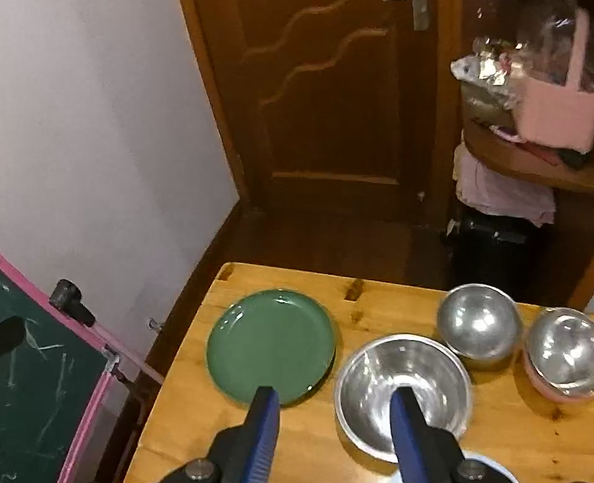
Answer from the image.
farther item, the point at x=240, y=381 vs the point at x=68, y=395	The point at x=68, y=395
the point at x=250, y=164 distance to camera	1643 millimeters
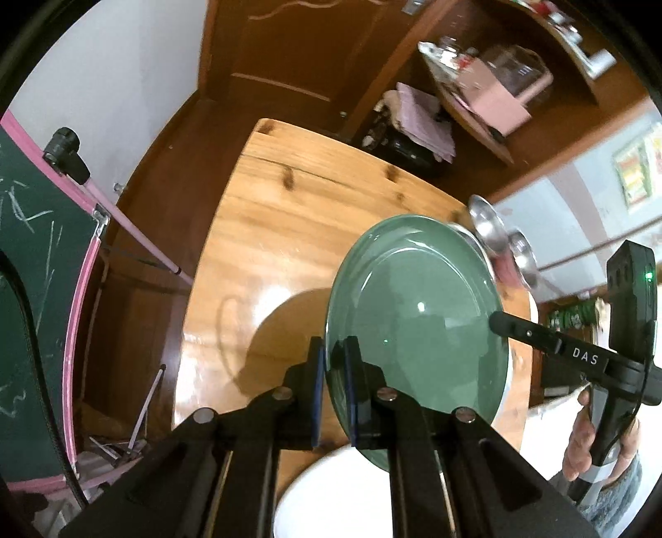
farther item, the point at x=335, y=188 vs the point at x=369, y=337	The point at x=335, y=188
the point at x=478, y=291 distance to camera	187 millimeters
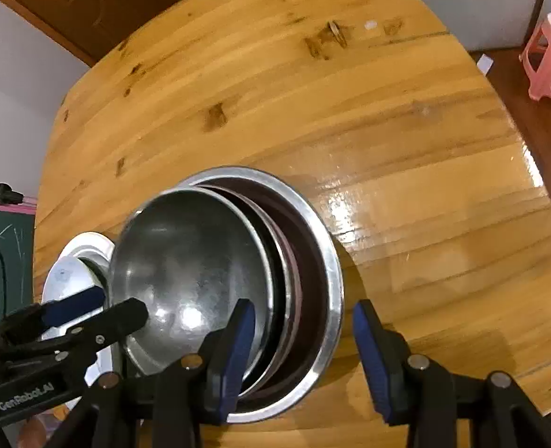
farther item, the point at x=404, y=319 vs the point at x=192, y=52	The point at x=192, y=52
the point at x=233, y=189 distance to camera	161 millimeters
